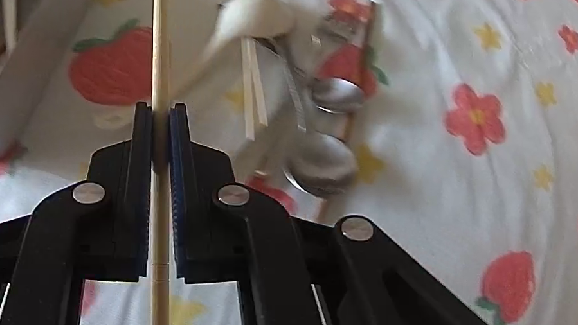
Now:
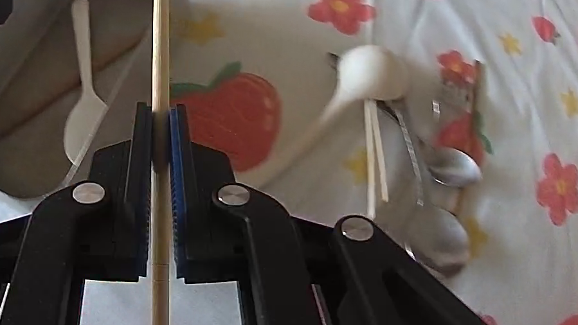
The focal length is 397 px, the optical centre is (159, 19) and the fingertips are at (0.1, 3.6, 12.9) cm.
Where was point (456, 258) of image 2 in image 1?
[333, 172]
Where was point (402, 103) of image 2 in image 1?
[284, 40]
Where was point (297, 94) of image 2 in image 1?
[185, 40]
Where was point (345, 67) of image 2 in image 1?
[225, 12]
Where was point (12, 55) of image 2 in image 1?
out of view
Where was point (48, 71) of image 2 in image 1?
out of view
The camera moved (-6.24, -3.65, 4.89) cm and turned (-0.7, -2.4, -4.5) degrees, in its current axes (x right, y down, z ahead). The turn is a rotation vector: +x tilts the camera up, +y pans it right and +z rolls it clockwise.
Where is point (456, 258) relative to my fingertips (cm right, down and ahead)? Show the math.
Same point in image 1: (333, 172)
Lens distortion: too large to triangulate
Estimated depth ≈ 15.2 cm
Right of the camera ≈ 17.6 cm
Down from the camera ≈ 14.2 cm
Offset = (right, down, depth) - fingertips = (17.6, 14.2, 15.2) - (0.1, 3.6, 12.9) = (17.5, 10.6, 2.3) cm
Between the fingers? no
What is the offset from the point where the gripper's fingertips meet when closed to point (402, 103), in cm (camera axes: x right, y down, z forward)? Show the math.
Same point in image 1: (284, 40)
Lens distortion: too large to triangulate
Estimated depth ≈ 22.7 cm
Right of the camera ≈ 16.4 cm
Down from the camera ≈ 5.7 cm
Offset = (right, down, depth) - fingertips = (16.4, 5.7, 22.7) - (0.1, 3.6, 12.9) = (16.3, 2.1, 9.8) cm
Between the fingers? no
